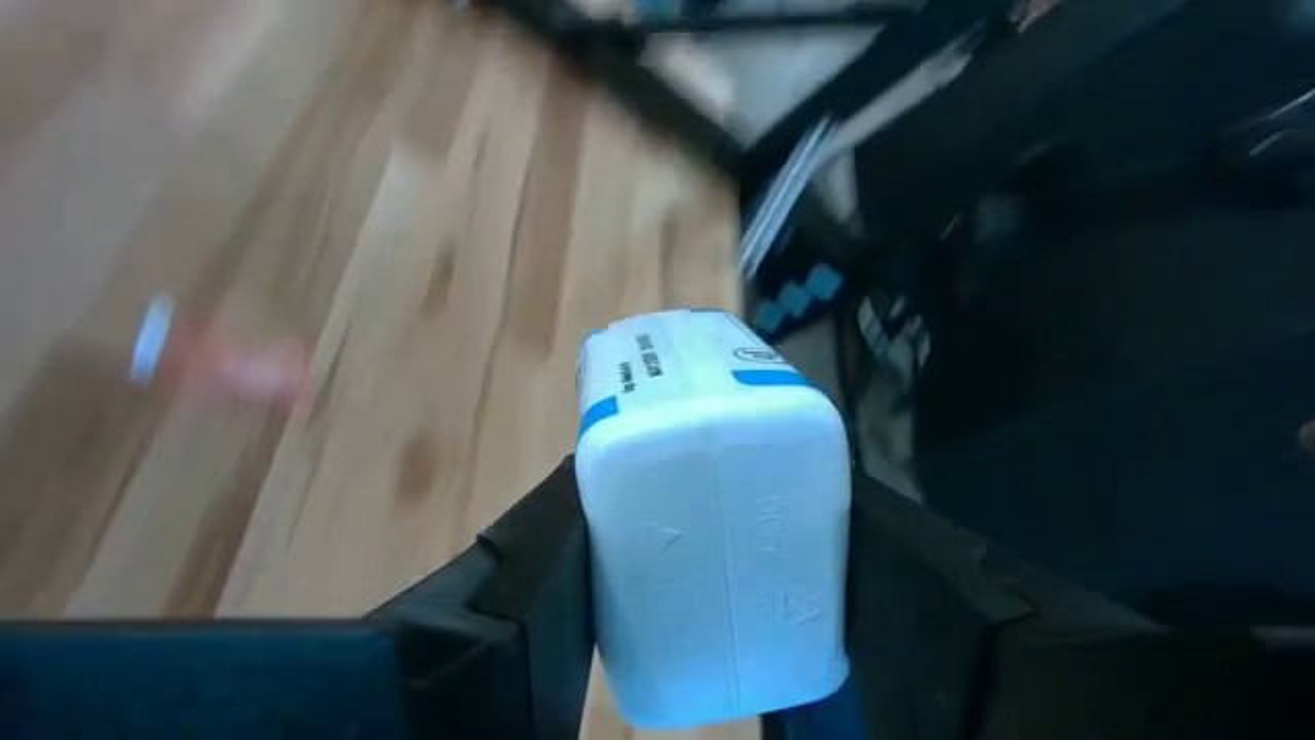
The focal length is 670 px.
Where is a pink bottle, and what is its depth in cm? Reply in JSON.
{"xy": [243, 371], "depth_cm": 30.1}
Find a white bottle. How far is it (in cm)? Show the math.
Position in the image: (709, 451)
Endpoints: (589, 530), (848, 497)
Size in pixels = sqrt((848 - 589)**2 + (530 - 497)**2) = 261 px
Physical size ~ 3.4 cm
Depth = focal length * physical size / size in pixels = 670 * 3.4 / 261 = 8.7 cm
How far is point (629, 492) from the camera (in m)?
0.083
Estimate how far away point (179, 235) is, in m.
0.306
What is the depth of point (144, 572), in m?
0.249
